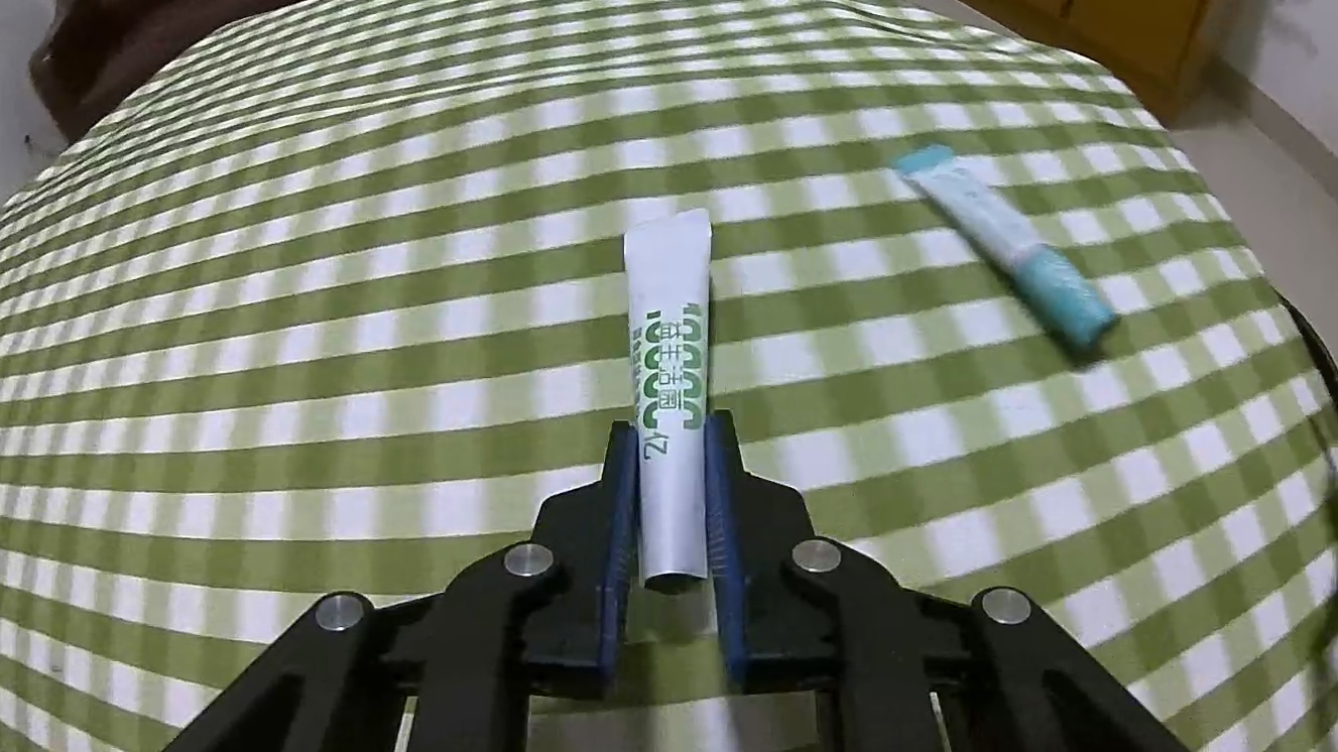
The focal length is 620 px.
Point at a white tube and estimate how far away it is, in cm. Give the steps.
Position in the image: (670, 354)
Endpoints: (634, 399), (707, 399)
Span in pixels = 707 − 634 = 73 px
Actual span ≈ 1.5 cm
Depth = focal length × actual span ÷ span in pixels = 620 × 1.5 ÷ 73 = 12.7 cm
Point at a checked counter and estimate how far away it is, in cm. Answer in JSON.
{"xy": [307, 316], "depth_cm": 17.1}
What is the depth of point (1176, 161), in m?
0.18
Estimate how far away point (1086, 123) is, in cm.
19.9
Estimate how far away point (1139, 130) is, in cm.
19.7
